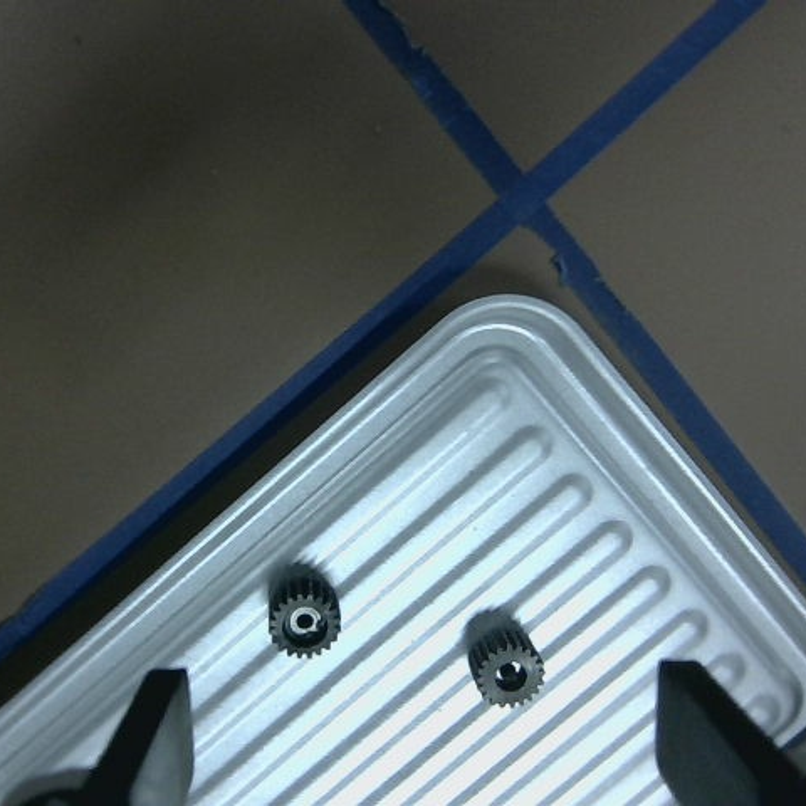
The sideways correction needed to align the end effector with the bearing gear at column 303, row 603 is 2.9 cm to the left.
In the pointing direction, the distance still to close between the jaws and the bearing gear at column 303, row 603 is 7.2 cm.
